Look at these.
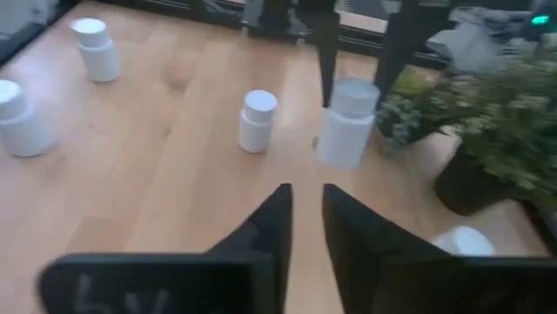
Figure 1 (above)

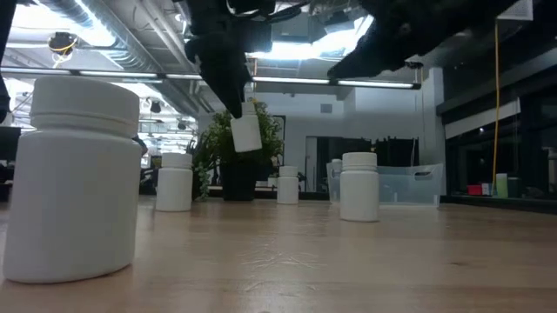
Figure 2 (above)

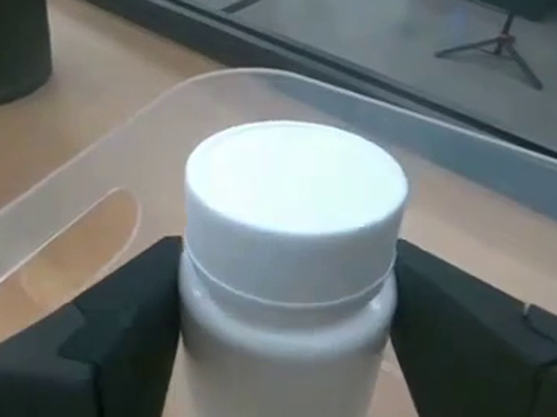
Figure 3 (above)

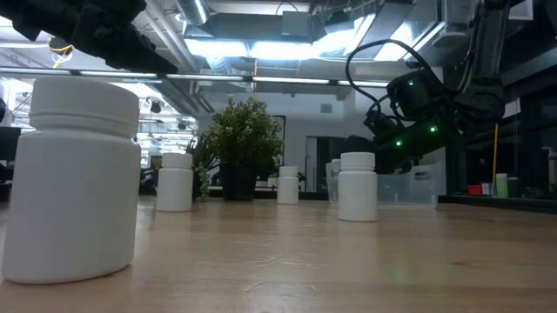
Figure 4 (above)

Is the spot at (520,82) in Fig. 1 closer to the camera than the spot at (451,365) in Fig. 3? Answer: no
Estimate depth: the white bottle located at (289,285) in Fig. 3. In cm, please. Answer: about 7.6 centimeters
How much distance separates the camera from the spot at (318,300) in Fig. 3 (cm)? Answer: about 7.9 centimeters
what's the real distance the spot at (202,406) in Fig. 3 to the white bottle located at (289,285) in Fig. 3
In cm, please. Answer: about 3.9 centimeters
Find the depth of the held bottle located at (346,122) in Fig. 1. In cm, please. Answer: about 21.6 centimeters
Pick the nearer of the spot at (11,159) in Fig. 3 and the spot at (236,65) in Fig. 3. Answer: the spot at (11,159) in Fig. 3
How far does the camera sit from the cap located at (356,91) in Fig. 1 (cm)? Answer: about 21.1 centimeters
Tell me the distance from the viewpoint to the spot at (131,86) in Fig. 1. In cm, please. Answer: about 38.8 centimeters
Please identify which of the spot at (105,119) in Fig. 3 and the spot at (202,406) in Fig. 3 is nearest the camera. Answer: the spot at (202,406) in Fig. 3
